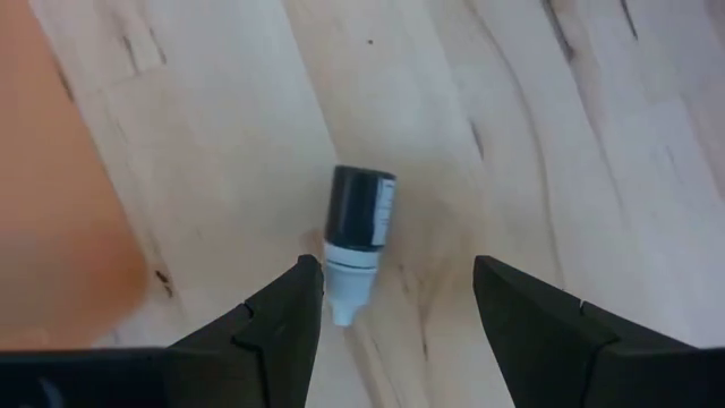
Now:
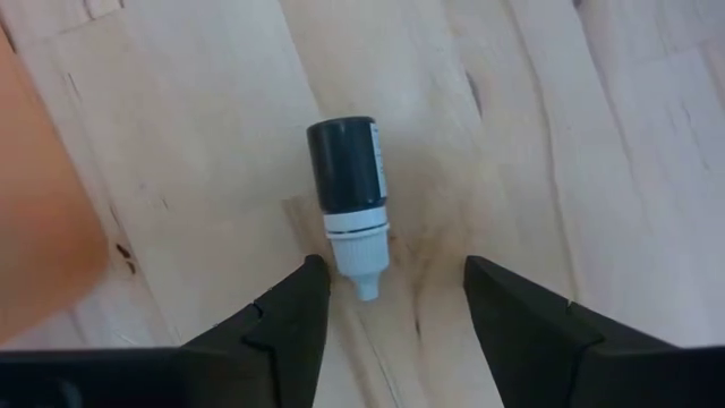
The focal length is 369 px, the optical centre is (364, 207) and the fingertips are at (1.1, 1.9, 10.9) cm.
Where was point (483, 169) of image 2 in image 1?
[484, 208]
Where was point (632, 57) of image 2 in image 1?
[621, 106]
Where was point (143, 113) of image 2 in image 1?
[180, 155]
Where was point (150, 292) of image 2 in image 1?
[184, 314]
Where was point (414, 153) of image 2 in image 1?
[422, 192]
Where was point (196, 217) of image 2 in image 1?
[226, 246]
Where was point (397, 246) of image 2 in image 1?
[406, 275]
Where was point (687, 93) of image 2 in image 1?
[670, 140]
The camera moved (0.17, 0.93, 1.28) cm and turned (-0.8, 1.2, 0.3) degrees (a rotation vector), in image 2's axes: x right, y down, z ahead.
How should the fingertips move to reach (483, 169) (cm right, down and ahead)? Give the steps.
Match in image 1: (484, 208)
Lens distortion: small
Without the rotation = (484, 208) rotated by (0.8, -1.2, -0.3) degrees = (476, 202)
Shift in y = 202 - 169 = 33 px
Pixels from centre = 202 - 207 = -5 px
Depth = (focal length * move down - pixels from centre * move ahead) / shift = (369 * 0.93 - (-5) * 1.28) / 33 = (343.17 - (-6.4)) / 33 = 349.57 / 33 = 10.6 cm
Right of the camera = (x - centre x) * depth / focal length = (483 - 364) * 10.6 / 369 = 3.4 cm
Down from the camera = (y - centre y) * depth / focal length = (169 - 207) * 10.6 / 369 = -1.1 cm
Offset = (right, down, depth) - fingertips = (3.4, -1.1, 10.6) - (1.1, 1.9, 10.9) = (2.3, -3.0, -0.3) cm
Is that point where the fingertips would close? no
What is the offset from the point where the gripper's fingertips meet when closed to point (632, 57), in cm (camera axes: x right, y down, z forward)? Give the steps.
Match in image 1: (621, 106)
Lens distortion: small
Without the rotation = (621, 106) rotated by (0.8, -1.2, -0.3) degrees = (610, 101)
Shift in y = 101 - 57 = 44 px
Pixels from centre = 101 - 207 = -106 px
Depth = (focal length * move down - pixels from centre * move ahead) / shift = (369 * 0.93 - (-106) * 1.28) / 44 = (343.17 - (-135.68)) / 44 = 478.85 / 44 = 10.9 cm
Right of the camera ≈ 8.1 cm
Down from the camera ≈ -4.5 cm
Offset = (right, down, depth) - fingertips = (8.1, -4.5, 10.9) - (1.1, 1.9, 10.9) = (7.0, -6.4, 0.0) cm
Is that point where the fingertips would close? no
